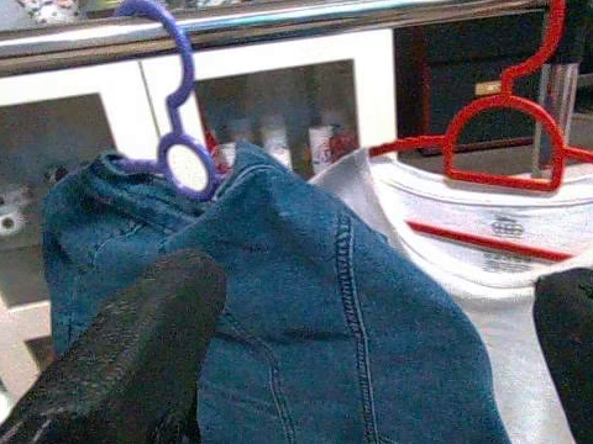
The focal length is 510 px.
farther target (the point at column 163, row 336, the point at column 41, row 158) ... The point at column 41, row 158.
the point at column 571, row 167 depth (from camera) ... 31.4 centimetres.
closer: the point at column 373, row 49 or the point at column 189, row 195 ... The point at column 189, row 195.
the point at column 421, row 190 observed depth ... 35.5 centimetres.
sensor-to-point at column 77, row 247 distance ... 33.3 centimetres.
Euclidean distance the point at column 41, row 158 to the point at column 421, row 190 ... 80.2 centimetres.
